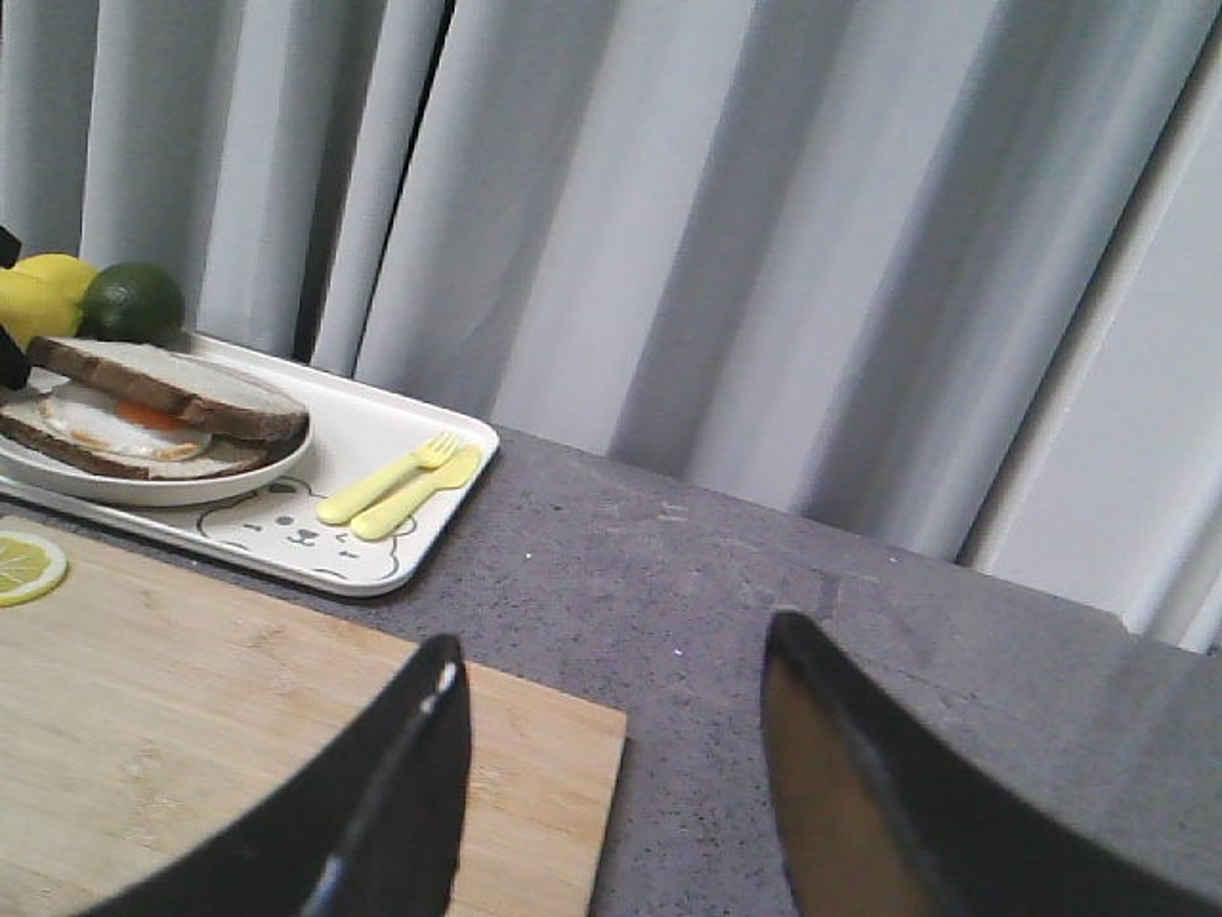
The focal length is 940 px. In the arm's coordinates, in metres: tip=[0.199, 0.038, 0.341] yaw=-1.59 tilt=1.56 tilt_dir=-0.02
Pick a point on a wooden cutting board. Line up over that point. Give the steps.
Wooden cutting board: at (167, 692)
Where the gripper would land: below the picture
Offset right in the picture ~ -0.145 m
Offset up in the picture ~ 0.228 m
Picture right, in the arm's axes = (cos(yaw), sin(yaw)) = (cos(-1.59), sin(-1.59)) = (-0.019, -1.000)
Picture up, in the arm's axes = (-sin(yaw), cos(yaw)) = (1.000, -0.019)
Move = offset right * picture right + offset up * picture up = -0.145 * (-0.019, -1.000) + 0.228 * (1.000, -0.019) = (0.231, 0.141) m
New position = tip + move = (0.199, 0.038) + (0.231, 0.141) = (0.430, 0.179) m
Length of the move = sqrt(0.231**2 + 0.141**2) = 0.271 m
Lined up already (within 0.02 m)? 0.271 >= 0.02, so no
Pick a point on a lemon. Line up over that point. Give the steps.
Lemon: at (31, 562)
Where the gripper would land: below the picture
Offset right in the picture ~ -0.234 m
Offset up in the picture ~ 0.287 m
Picture right, in the arm's axes = (cos(yaw), sin(yaw)) = (cos(-1.59), sin(-1.59)) = (-0.019, -1.000)
Picture up, in the arm's axes = (-sin(yaw), cos(yaw)) = (1.000, -0.019)
Move = offset right * picture right + offset up * picture up = -0.234 * (-0.019, -1.000) + 0.287 * (1.000, -0.019) = (0.291, 0.229) m
New position = tip + move = (0.199, 0.038) + (0.291, 0.229) = (0.490, 0.267) m
Length of the move = sqrt(0.291**2 + 0.229**2) = 0.370 m
Lined up already (within 0.02 m)? 0.370 >= 0.02, so no
